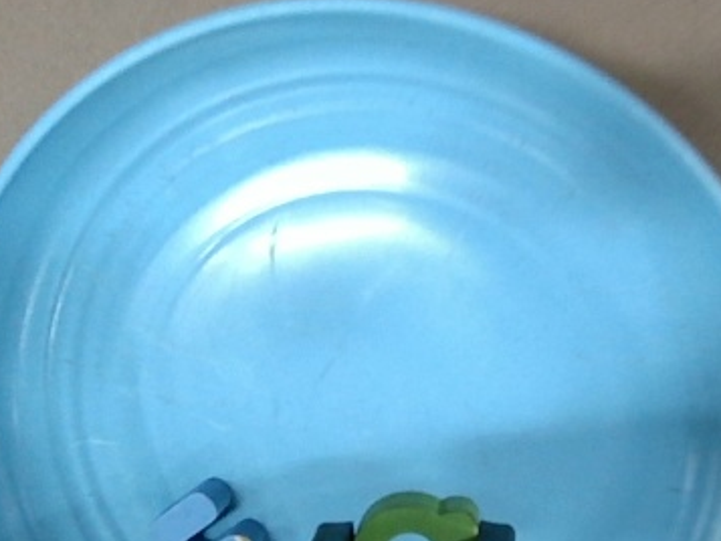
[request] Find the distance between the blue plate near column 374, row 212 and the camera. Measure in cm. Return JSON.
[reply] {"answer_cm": 18.6}
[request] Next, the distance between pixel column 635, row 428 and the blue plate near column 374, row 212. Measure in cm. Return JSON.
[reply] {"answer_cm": 8.0}
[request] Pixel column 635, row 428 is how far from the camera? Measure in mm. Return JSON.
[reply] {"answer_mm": 177}
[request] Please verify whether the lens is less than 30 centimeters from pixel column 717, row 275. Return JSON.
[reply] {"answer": true}
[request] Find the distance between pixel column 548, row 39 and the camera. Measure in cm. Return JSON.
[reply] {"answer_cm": 17.4}
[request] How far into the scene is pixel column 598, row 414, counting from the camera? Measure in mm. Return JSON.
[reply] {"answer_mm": 180}
